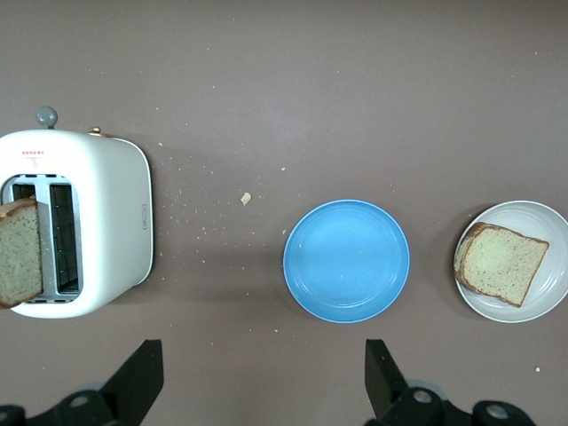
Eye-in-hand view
Query: How far away from the viewer does the blue plate at x=346, y=252 sit? Use inches.
Result: approx. 21.8 inches
Query: Checking alignment with the toaster at x=90, y=182: does the arm go left or right?
Result: left
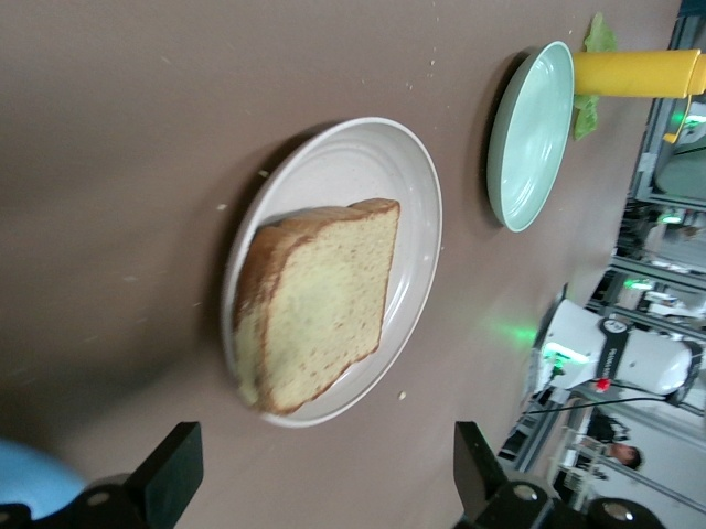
Query: How far away from the viewer does the bread slice at x=314, y=274 sit? Use inches.
Result: approx. 9.1 inches
Query: Checking alignment with the bread slice at x=314, y=274: does the arm go left or right?
Result: left
